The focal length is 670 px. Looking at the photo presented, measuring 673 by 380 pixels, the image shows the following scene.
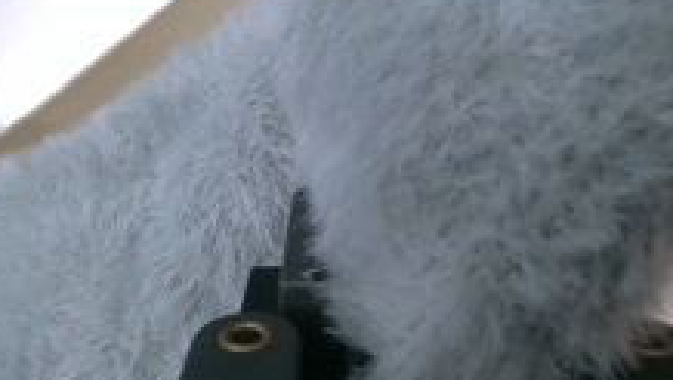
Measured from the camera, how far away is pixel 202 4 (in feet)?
0.793

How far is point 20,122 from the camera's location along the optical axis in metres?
0.234

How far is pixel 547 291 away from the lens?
0.065 meters

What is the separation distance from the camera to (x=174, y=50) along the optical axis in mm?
249

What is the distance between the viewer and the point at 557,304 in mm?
65

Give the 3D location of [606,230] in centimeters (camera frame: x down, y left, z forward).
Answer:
(0.4, -2.6, 6.4)

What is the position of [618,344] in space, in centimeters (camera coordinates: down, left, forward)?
(1.5, -2.8, 6.7)

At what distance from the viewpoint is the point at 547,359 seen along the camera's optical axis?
0.219 ft

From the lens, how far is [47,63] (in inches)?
16.21

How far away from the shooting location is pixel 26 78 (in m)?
0.410

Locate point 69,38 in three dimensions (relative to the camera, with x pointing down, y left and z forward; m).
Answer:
(-0.094, 0.165, 0.414)

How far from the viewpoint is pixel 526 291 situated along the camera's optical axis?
6.6 centimetres
